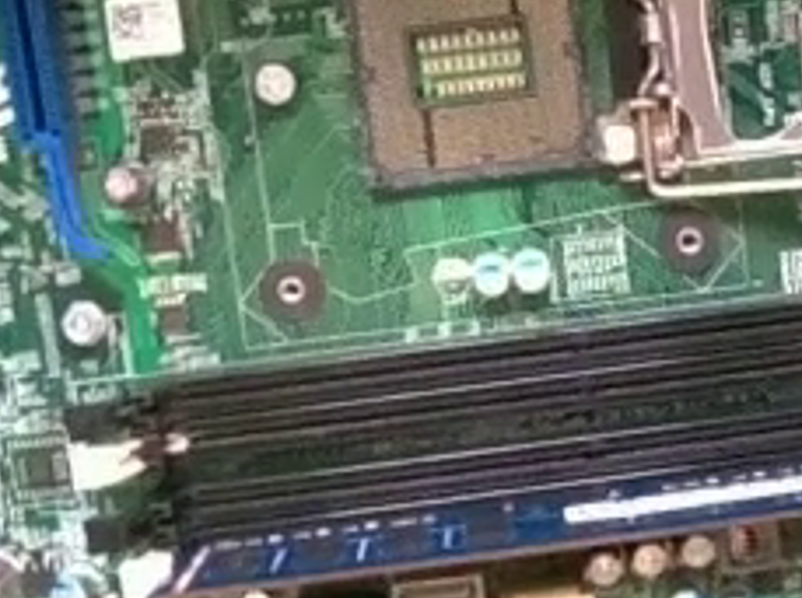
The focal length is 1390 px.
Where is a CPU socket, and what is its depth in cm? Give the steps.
Position in the image: (474, 61)
Edge pixels: (359, 77), (578, 50)
Span in pixels = √((578 - 359)² + (77 - 50)²) = 221 px
Physical span ≈ 4.0 cm
Distance = focal length × physical span / span in pixels = 1390 × 4.0 / 221 = 25.2 cm
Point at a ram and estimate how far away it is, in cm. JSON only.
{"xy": [509, 505], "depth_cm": 25.5}
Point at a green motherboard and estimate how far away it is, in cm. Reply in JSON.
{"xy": [267, 180], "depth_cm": 25.4}
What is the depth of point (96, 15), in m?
0.249
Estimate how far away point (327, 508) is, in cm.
26.0
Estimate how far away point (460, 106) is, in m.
0.254
